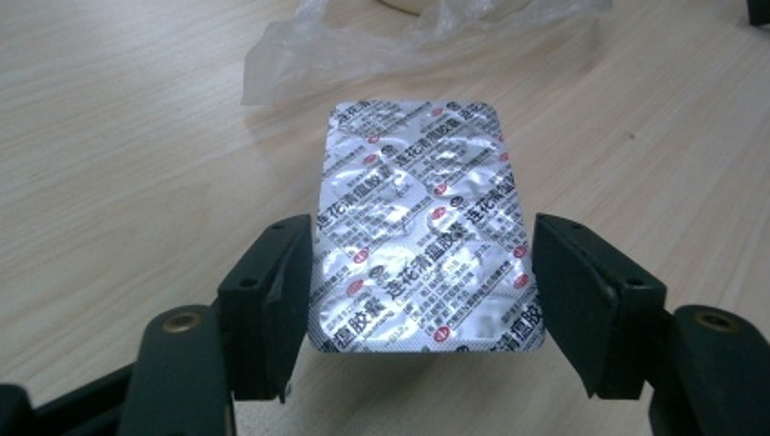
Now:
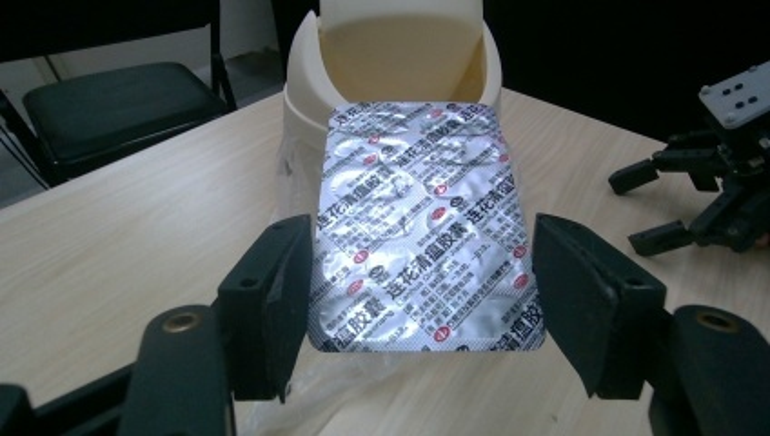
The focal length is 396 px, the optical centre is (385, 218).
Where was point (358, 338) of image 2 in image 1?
moved
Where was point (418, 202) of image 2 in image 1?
moved
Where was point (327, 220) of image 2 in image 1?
moved
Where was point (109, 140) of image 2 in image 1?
out of view
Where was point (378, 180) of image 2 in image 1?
moved
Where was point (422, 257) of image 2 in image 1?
moved
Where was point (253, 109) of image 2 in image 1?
out of view
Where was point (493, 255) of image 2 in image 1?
moved
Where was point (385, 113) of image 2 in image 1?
moved
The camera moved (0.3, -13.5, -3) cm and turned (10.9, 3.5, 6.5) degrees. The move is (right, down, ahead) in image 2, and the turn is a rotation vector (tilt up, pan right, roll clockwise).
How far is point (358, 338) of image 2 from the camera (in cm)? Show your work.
Match in image 1: it moved, so can't triangulate
Depth by eye: about 9.1 cm
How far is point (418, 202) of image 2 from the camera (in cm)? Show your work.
Match in image 1: it moved, so can't triangulate
Depth by eye: about 11.3 cm
